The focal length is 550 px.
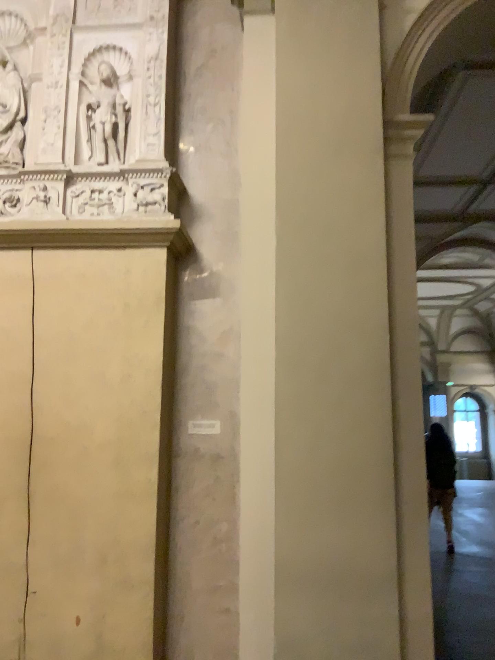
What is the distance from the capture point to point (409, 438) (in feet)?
8.62

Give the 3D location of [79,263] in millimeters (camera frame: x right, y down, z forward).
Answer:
(-889, -343, 2887)

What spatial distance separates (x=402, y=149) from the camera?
2.88 metres

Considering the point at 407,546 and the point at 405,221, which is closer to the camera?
the point at 407,546

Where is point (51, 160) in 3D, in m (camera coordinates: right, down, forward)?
(-1.09, -0.93, 3.03)

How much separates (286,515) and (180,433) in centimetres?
77

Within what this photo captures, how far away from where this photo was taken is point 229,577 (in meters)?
2.80

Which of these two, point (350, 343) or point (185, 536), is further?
point (185, 536)

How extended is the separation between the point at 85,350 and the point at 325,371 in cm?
122

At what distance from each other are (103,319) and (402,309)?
1518 mm

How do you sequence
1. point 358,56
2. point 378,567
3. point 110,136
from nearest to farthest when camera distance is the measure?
point 378,567, point 358,56, point 110,136

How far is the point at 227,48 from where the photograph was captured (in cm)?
329

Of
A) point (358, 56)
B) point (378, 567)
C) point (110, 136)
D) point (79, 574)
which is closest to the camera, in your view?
point (378, 567)

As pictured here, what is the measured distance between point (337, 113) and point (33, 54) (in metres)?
1.82

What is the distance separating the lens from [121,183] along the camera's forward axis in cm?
296

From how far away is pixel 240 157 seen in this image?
123 inches

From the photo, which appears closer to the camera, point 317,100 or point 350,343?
point 350,343

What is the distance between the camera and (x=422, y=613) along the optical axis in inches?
98.0

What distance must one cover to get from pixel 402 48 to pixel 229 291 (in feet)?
5.37

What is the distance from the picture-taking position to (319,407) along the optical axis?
2553 millimetres

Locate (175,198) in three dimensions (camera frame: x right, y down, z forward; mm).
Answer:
(-422, -748, 3160)

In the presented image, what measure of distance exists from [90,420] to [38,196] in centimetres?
125

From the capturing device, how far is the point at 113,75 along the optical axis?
10.3ft
